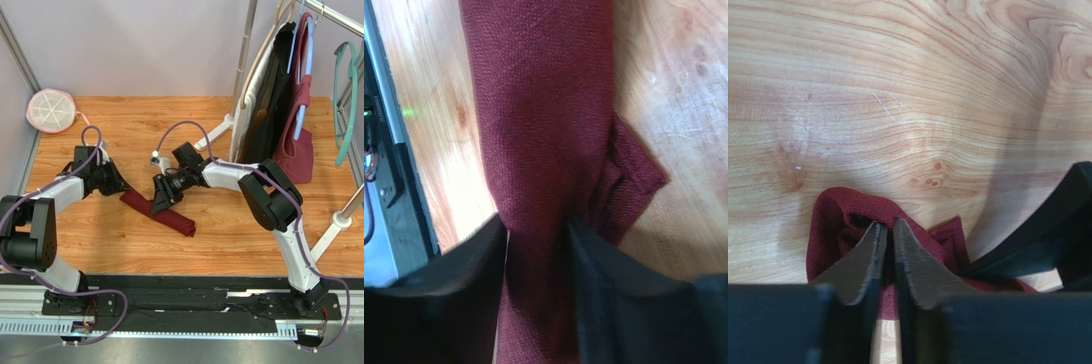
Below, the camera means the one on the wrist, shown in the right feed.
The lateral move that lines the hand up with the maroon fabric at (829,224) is 3.1 cm left.
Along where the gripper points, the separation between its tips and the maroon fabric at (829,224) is 1.0 cm.
